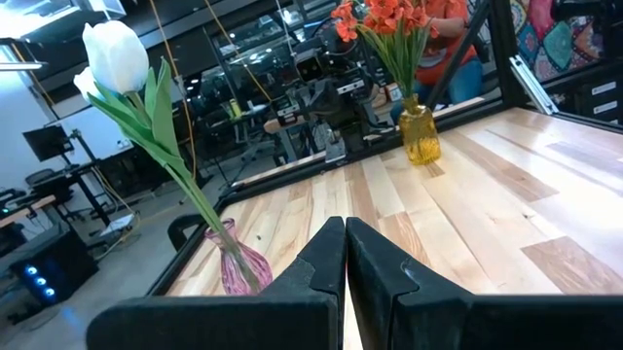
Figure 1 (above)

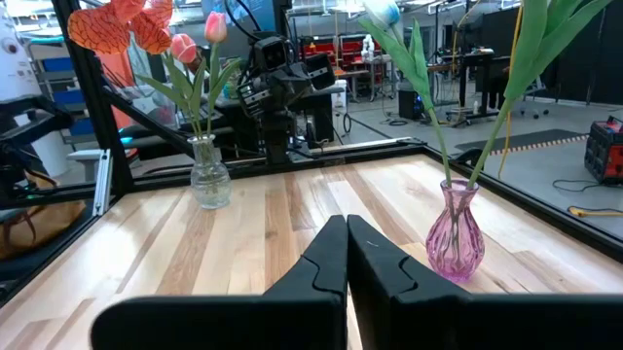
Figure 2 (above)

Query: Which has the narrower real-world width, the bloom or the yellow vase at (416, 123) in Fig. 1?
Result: bloom
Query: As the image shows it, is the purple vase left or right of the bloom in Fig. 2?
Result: right
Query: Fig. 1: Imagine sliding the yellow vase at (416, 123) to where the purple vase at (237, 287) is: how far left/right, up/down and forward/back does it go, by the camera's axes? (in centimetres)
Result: left by 27.9, down by 23.3, back by 20.0
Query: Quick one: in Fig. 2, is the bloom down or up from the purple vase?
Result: up
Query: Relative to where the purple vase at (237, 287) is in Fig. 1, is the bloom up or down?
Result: up
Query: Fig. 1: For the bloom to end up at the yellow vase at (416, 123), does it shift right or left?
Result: right
